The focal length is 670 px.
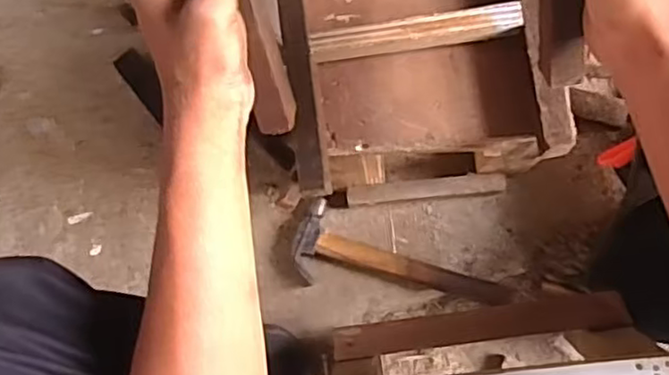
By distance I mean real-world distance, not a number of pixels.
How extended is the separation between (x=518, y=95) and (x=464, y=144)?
2.44 inches

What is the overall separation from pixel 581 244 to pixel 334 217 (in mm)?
279

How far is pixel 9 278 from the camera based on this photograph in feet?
1.22

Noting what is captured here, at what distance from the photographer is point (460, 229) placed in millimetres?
746

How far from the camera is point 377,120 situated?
1.797 ft

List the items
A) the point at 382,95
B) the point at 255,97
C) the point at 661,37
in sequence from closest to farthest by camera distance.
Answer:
the point at 661,37, the point at 255,97, the point at 382,95

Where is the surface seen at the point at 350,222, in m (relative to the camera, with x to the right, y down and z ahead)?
(0.018, 0.041, 0.765)

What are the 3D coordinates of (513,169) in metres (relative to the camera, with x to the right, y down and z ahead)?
(0.185, -0.019, 0.689)

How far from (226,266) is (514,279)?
0.48 m

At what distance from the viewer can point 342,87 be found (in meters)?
0.56

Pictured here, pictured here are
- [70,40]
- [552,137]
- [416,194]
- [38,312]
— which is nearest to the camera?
[38,312]

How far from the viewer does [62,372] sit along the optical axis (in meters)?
0.36

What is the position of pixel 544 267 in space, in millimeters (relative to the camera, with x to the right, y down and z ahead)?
(238, 91, 755)

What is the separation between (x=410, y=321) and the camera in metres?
0.69

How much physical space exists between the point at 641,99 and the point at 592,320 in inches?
13.84

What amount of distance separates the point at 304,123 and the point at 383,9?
129mm

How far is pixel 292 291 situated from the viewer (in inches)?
29.45

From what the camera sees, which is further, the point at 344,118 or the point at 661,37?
the point at 344,118

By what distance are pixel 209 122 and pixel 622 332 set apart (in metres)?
0.45

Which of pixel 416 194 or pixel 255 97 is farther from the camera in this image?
pixel 416 194

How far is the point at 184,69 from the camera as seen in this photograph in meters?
0.36

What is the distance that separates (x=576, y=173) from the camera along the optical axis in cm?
74.4
